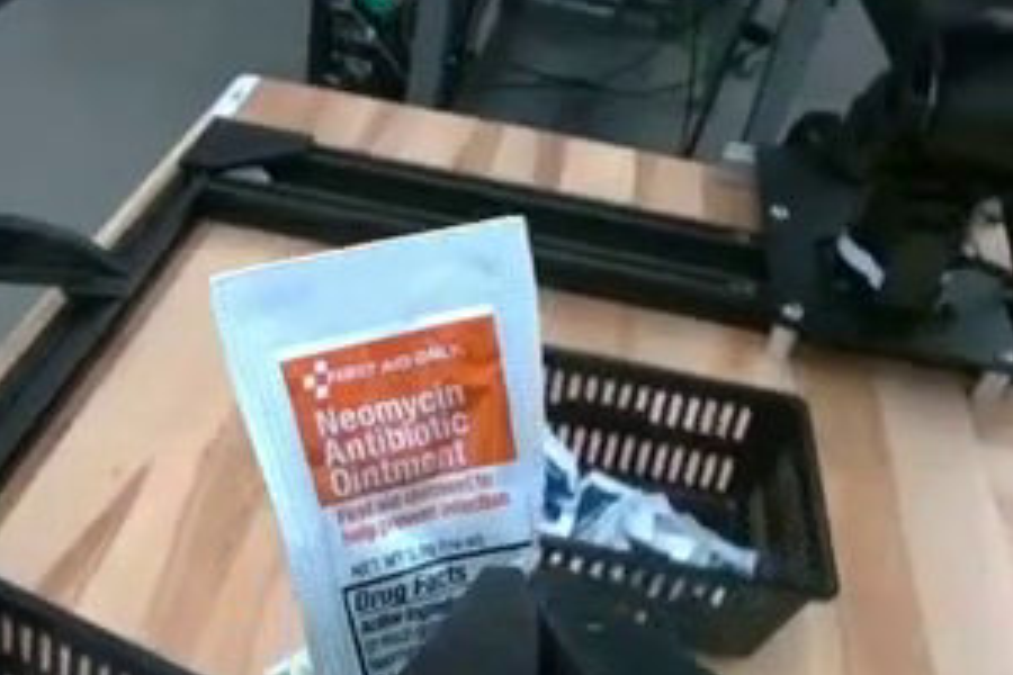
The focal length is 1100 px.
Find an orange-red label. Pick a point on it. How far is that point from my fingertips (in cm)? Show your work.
Where the fingertips would meet: pixel (534, 627), depth ≈ 11.0 cm
Orange-red label: pixel (400, 396), depth ≈ 11.6 cm
Forward = object depth - fingertip depth = 11.6 - 11.0 = 0.6 cm
Right of the fingertips ≈ -1.4 cm
Down from the fingertips ≈ -2.3 cm
Straight-line distance = √(forward² + right² + down²) = √(0.6² + (-1.4)² + (-2.3)²) = 2.8 cm
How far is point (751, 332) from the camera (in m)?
0.564
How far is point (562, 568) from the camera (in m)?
0.367
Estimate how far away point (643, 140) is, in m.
2.261
